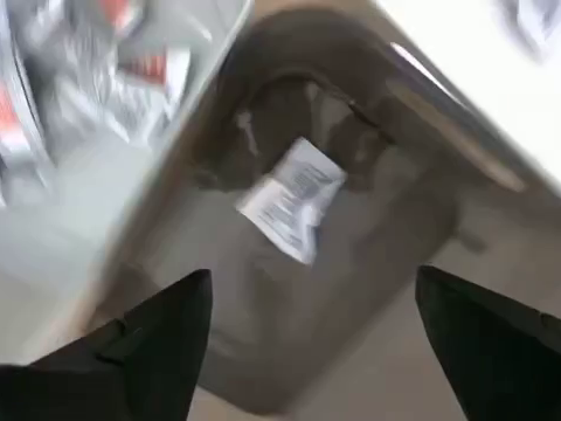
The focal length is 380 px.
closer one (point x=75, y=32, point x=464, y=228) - point x=75, y=32
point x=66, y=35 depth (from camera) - 149 mm
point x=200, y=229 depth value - 188 mm
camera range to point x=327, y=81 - 167 mm
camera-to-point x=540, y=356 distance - 62 mm
